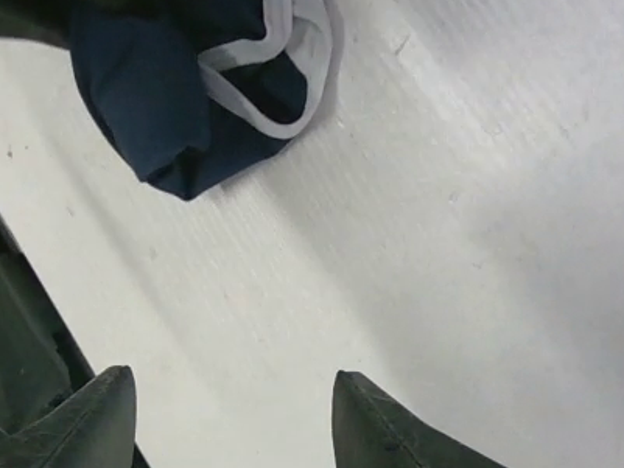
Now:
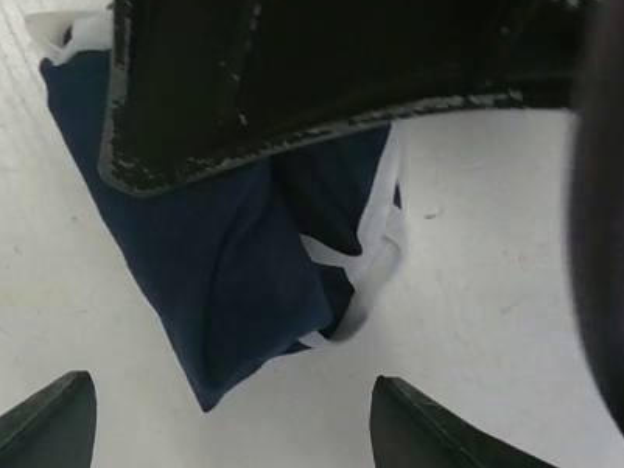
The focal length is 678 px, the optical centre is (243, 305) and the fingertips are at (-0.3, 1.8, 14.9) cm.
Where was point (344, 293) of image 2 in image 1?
[299, 80]
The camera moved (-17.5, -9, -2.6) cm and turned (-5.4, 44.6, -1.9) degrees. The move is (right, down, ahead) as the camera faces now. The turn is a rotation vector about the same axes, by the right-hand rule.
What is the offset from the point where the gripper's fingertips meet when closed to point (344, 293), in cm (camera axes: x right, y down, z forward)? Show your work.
Match in image 1: (299, 80)
Lens distortion: small
With the camera's turn undone = (299, 80) rotated by (5.4, -44.6, 1.9) degrees = (-323, -86)
Shift in x = -323 - 344 = -667 px
Pixels from centre = -323 - 243 = -566 px
Depth = (focal length × move right - pixels from centre × move ahead) / shift = (678 × (-17.5) - (-566) × (-2.6)) / (-667) = (-11865 - 1471.6) / (-667) = -13336.6 / (-667) = 20.0 cm
Right of the camera = (x - centre x) × depth / focal length = (344 - 243) × 20.0 / 678 = 3.0 cm
Down from the camera = (y - centre y) × depth / focal length = (293 - 305) × 20.0 / 678 = -0.4 cm
From the fingertips = (right, down, depth) - fingertips = (3.0, -0.4, 20.0) - (-0.3, 1.8, 14.9) = (3.3, -2.2, 5.1) cm
Is that point where the fingertips would close? no
